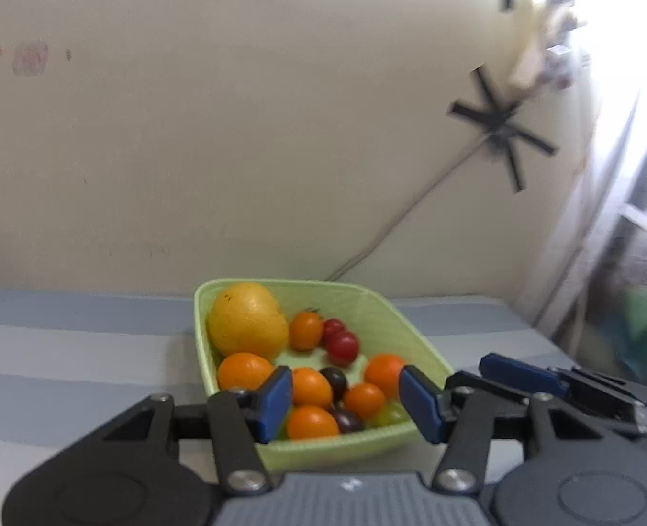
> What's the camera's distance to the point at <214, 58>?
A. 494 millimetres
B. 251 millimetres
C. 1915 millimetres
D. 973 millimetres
B
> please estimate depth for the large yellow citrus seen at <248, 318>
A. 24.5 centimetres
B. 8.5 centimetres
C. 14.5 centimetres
A
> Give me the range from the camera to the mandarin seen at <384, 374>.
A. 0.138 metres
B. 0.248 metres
B
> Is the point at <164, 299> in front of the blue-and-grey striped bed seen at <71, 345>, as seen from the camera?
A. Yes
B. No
B
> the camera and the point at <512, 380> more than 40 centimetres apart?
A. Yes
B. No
B
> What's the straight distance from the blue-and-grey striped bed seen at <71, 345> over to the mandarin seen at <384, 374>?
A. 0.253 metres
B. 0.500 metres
A
